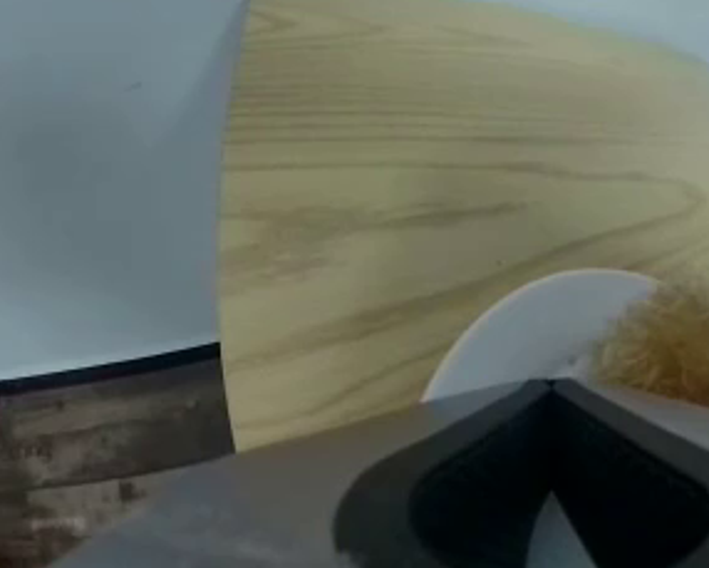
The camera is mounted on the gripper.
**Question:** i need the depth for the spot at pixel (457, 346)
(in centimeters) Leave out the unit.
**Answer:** 10.8

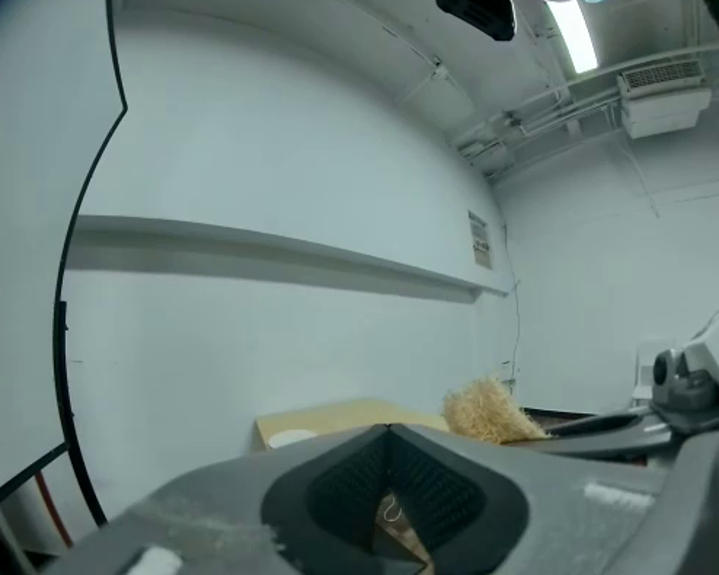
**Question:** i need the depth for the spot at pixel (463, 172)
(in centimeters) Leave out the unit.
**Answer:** 200.9

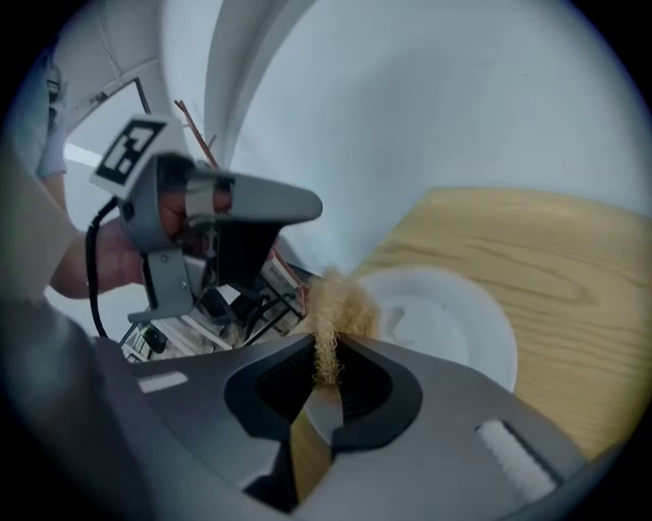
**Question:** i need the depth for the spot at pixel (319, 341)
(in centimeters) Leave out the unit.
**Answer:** 9.3

